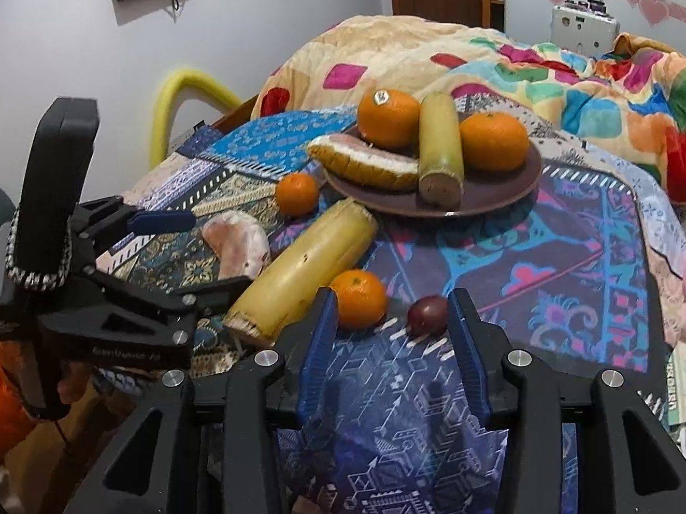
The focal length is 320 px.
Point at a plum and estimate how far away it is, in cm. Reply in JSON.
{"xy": [427, 315], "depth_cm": 16.1}
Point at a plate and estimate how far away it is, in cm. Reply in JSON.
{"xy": [502, 199], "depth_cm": 22.2}
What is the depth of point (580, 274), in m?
0.18
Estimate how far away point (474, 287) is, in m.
0.19
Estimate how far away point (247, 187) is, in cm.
30.1
